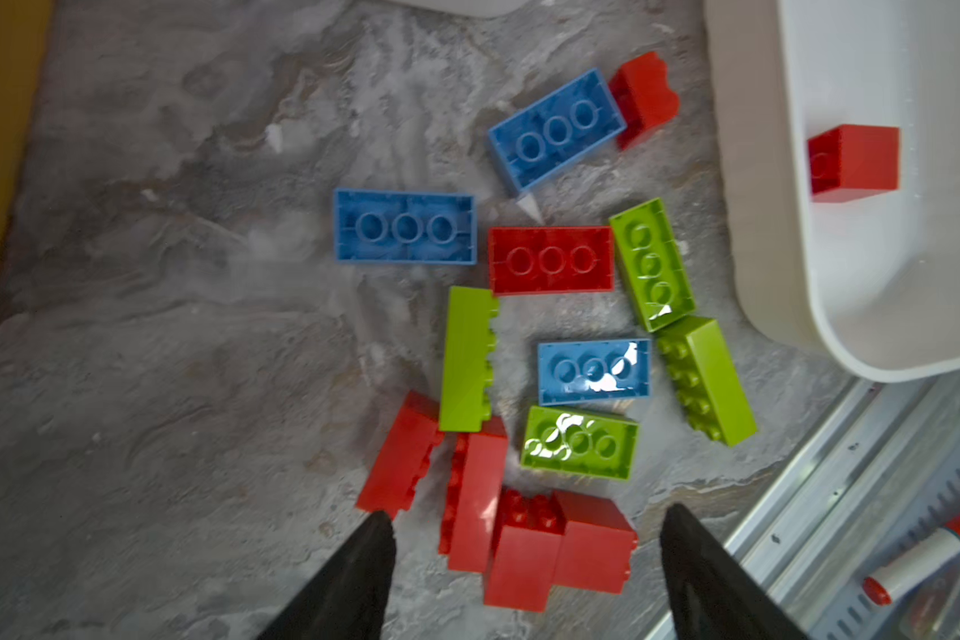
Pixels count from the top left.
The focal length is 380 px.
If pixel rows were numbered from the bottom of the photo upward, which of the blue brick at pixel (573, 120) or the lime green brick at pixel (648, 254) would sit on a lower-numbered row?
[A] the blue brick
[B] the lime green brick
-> B
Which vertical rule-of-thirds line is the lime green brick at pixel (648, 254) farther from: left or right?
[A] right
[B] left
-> B
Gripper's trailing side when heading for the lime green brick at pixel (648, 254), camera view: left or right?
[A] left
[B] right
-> A
